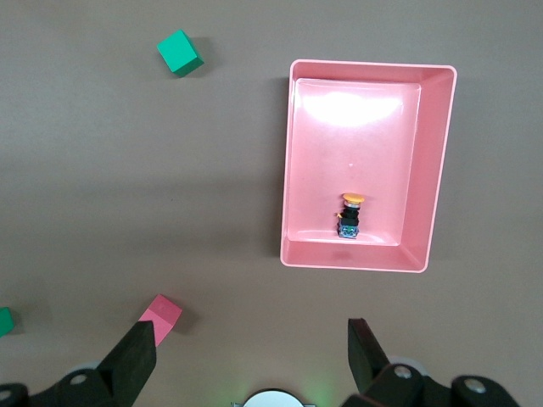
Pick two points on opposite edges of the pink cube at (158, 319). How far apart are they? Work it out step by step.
Actual size ≈ 5.8 cm
Opposite edges: (146, 310), (171, 329)
Size in pixels = sqrt((171 - 146)^2 + (329 - 310)^2) = 31 px
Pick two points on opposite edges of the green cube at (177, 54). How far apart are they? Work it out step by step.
Actual size ≈ 5.1 cm
Opposite edges: (166, 62), (193, 45)
Size in pixels = sqrt((193 - 166)^2 + (62 - 45)^2) = 32 px
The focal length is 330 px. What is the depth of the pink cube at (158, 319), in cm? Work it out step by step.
Distance from the camera = focal length * actual size / size in pixels = 330 * 5.8 / 31 = 61.7 cm
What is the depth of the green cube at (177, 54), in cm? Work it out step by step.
Distance from the camera = focal length * actual size / size in pixels = 330 * 5.1 / 32 = 52.6 cm
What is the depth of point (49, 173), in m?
0.625
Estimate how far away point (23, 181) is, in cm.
63.1
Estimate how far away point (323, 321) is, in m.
0.677
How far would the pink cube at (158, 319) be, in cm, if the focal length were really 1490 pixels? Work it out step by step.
Distance from the camera = focal length * actual size / size in pixels = 1490 * 5.8 / 31 = 278.8 cm
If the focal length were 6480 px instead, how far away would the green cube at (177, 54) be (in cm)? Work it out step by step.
Distance from the camera = focal length * actual size / size in pixels = 6480 * 5.1 / 32 = 1032.8 cm
